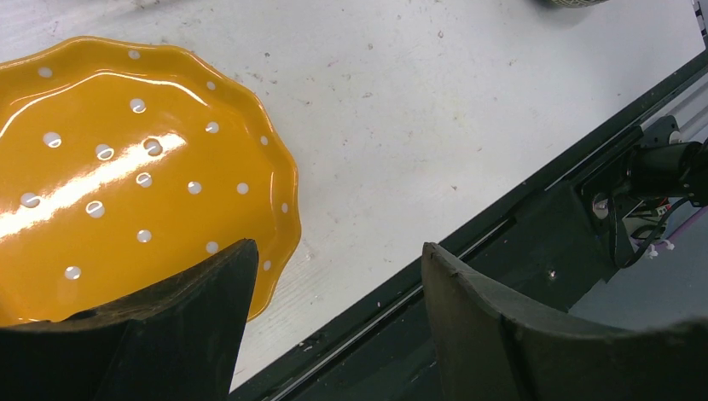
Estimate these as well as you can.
Distance of point (x=316, y=105) from camera < 40 centimeters? Yes or no? yes
I'd like to know the distance between point (x=430, y=157) and point (x=288, y=87). Answer in a sentence. I'd say 14.7 centimeters.
Please report the distance between the lens and point (x=288, y=87). Tell me briefly. About 30.8 centimeters from the camera.
Estimate the distance from the camera to point (x=200, y=148). Tell me briefly. Somewhere near 23.9 centimeters.
Distance of point (x=543, y=180) relative to point (x=179, y=165)? Tell me briefly. Close to 37.3 centimeters.
What distance is there between point (x=552, y=255) and point (x=200, y=148)? Tell me briefly. Just about 38.0 centimeters.
